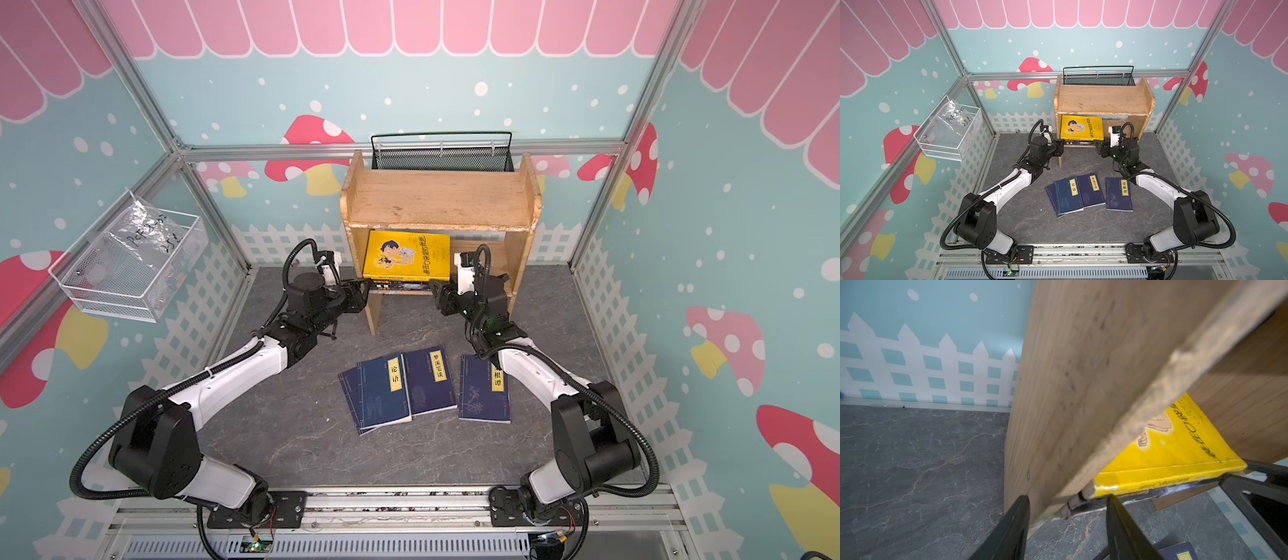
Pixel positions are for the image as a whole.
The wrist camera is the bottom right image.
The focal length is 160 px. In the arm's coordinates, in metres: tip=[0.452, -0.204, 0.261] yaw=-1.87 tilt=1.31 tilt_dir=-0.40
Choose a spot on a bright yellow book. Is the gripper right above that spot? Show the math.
Bright yellow book: pixel (1167, 455)
Where the gripper would land: (1066, 506)
Gap right in the picture: about 0.077 m
Gap up in the picture: about 0.037 m
Picture right, in the arm's axes = (cos(yaw), sin(yaw)) = (cos(-1.87), sin(-1.87)) = (-0.295, -0.956)
Picture up, in the arm's axes = (-sin(yaw), cos(yaw)) = (0.956, -0.295)
Move = gap right * picture right + gap up * picture up = 0.077 * (-0.295, -0.956) + 0.037 * (0.956, -0.295) = (0.013, -0.085) m
New position = tip + move = (0.452, -0.204) + (0.013, -0.085) = (0.465, -0.289) m
Distance to move = sqrt(0.013^2 + (-0.085)^2) = 0.086 m
Lined up (within 0.02 m)? 0.086 >= 0.02, so no
